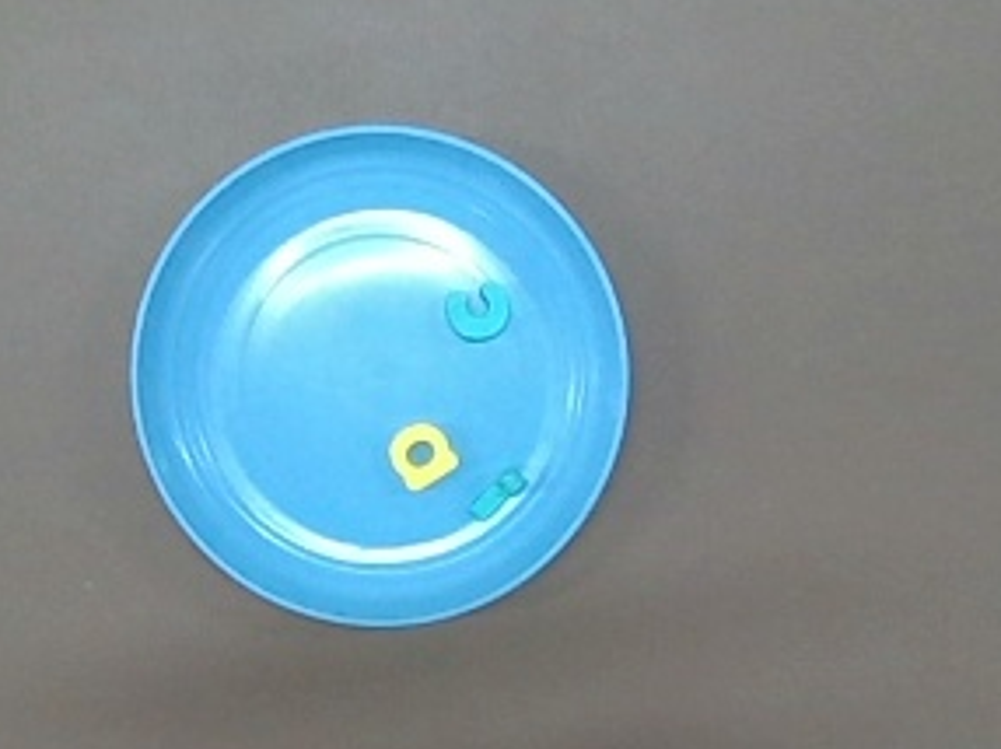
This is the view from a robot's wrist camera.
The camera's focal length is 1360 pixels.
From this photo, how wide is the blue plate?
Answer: Approx. 19.9 cm.
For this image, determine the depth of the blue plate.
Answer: Approx. 55.7 cm.
